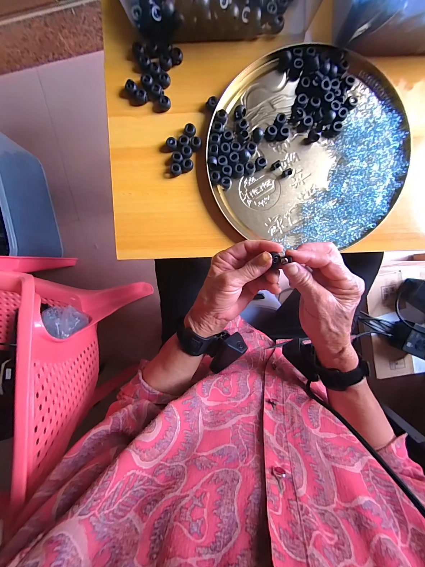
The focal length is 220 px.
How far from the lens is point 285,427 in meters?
0.258

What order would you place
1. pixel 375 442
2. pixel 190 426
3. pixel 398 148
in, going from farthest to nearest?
pixel 398 148 > pixel 375 442 > pixel 190 426

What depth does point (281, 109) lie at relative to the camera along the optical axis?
0.336m

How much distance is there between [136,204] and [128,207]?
0.045ft

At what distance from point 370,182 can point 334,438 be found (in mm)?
353

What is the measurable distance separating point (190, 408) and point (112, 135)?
40.4cm

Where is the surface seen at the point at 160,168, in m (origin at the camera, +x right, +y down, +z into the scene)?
(-0.082, -0.180, 0.347)

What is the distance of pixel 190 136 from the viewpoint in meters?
0.332

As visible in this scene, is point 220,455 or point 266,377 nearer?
point 220,455

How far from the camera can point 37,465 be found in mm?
253

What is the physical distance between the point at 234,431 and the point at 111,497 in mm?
128

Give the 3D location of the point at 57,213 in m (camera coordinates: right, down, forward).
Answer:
(-0.582, -0.262, 0.829)

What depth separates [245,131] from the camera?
0.322 metres

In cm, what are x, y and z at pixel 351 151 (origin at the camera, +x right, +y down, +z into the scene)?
(20.9, -19.8, 33.1)

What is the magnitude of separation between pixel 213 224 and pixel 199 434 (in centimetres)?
28.2

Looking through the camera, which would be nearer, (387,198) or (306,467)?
(306,467)

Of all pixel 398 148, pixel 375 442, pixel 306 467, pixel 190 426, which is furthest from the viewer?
pixel 398 148

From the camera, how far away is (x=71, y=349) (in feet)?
1.330

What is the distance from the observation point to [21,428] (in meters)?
0.223

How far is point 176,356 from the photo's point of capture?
1.058ft

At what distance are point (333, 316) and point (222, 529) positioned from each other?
21.0cm

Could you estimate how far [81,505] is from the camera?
6.54 inches

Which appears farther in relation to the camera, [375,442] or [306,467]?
[375,442]
